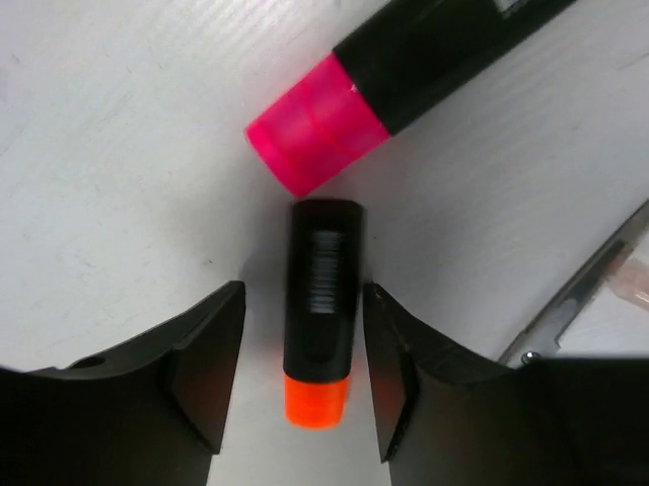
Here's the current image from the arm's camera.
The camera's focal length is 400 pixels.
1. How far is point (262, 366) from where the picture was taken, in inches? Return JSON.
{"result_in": 7.1}
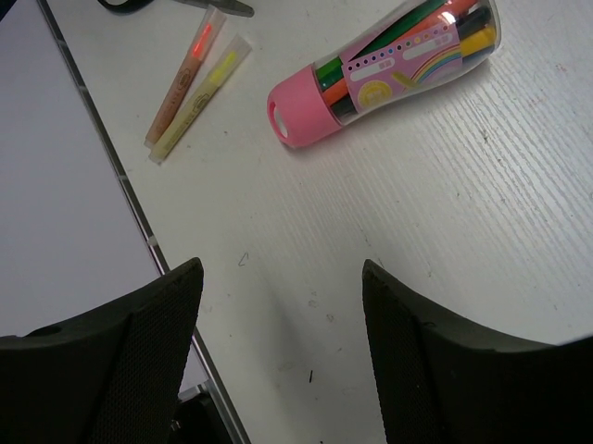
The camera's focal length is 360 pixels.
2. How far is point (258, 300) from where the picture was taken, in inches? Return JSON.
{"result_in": 10.6}
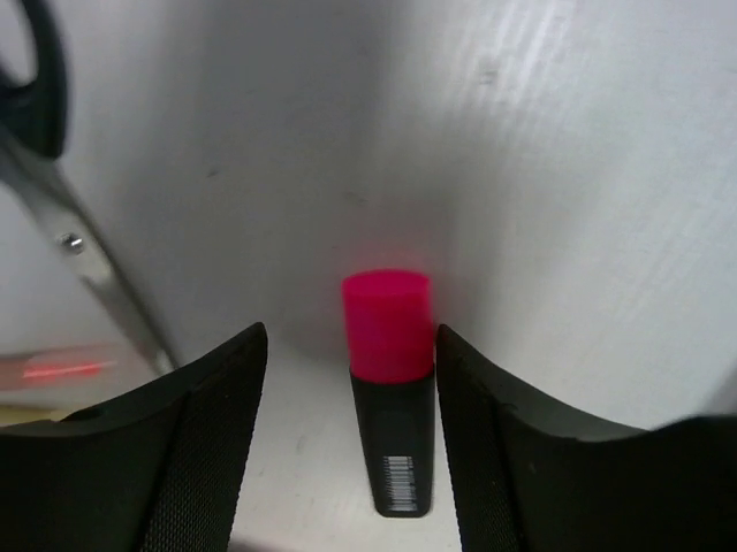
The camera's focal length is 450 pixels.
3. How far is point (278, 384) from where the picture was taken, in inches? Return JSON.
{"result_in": 6.4}
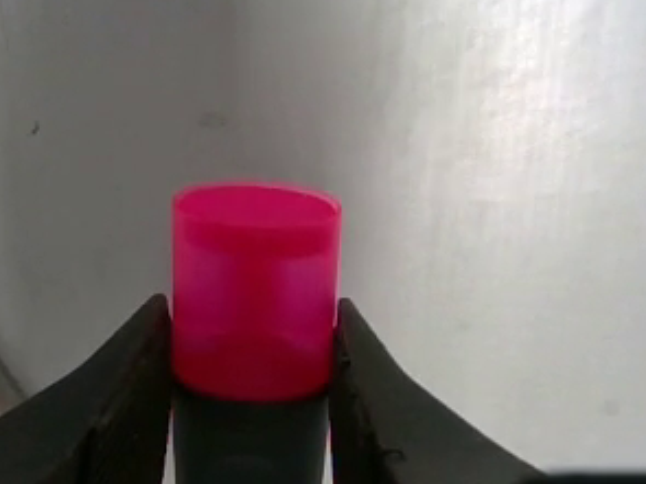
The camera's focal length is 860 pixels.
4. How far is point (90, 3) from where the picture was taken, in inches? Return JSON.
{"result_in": 7.3}
